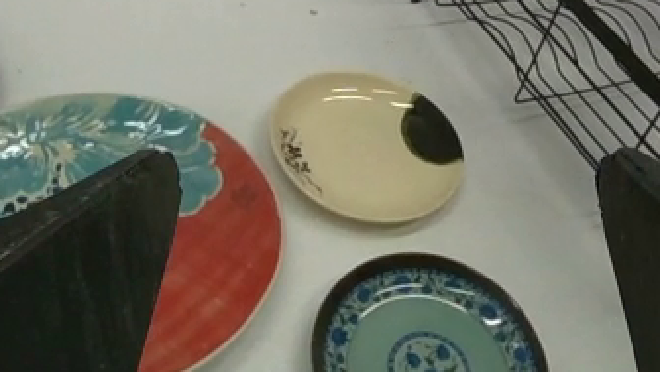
Distance between end-effector fingertips and the cream plate @ 362,142? Report lengths in mm. A rough figure will do. Return JSON. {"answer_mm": 448}
Distance between end-effector fingertips and the blue plate @ 427,359? Report lengths in mm. A rough figure will do. Return JSON. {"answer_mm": 363}
